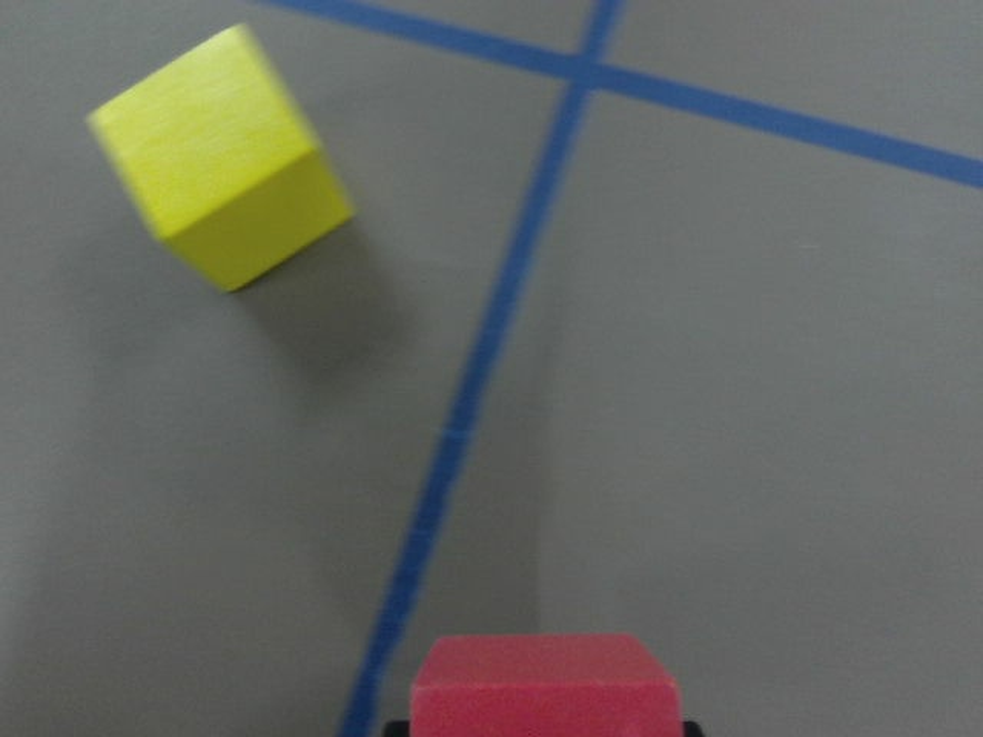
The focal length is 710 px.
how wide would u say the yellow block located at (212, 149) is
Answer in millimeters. 55
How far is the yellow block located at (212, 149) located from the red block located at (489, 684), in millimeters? 166
